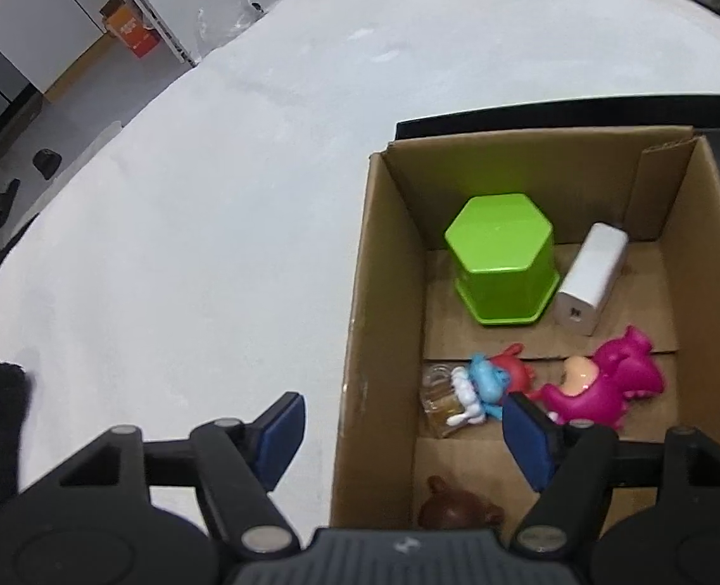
(1) is the table at (234,133) nearer to camera compared to the white power bank at (592,279)
Solution: no
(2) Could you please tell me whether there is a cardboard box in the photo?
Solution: Yes, there is an open cardboard box on the white surface.
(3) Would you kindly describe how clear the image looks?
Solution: The image is fairly well lit but a little soft, with fine details slightly blurred.
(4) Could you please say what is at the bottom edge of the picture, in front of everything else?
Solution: It is a black robotic gripper with blue pads on its two fingers.
